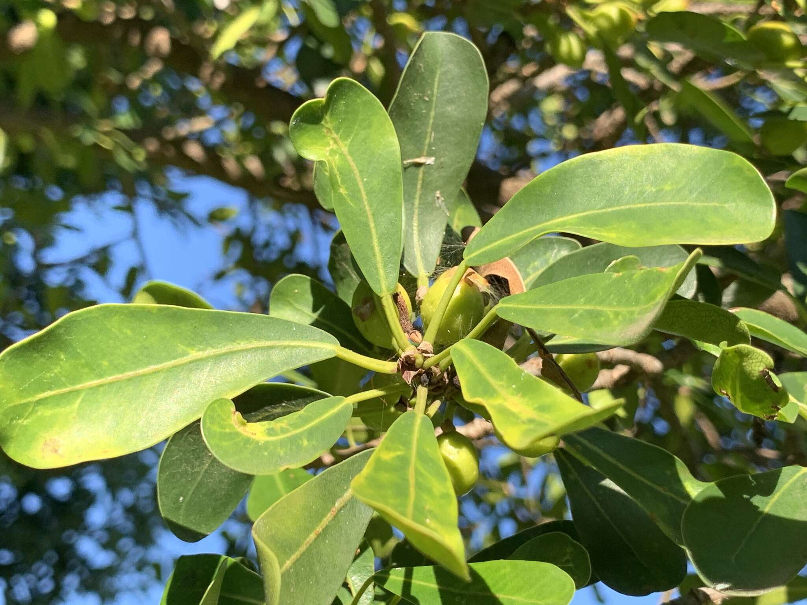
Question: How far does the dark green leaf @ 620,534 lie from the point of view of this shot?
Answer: roughly 281 millimetres

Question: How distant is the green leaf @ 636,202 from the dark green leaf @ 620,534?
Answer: roughly 97 millimetres

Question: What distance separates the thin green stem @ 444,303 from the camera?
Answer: roughly 266 millimetres

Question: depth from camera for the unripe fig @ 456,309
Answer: roughly 273 millimetres

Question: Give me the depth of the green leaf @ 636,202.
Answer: roughly 245 millimetres

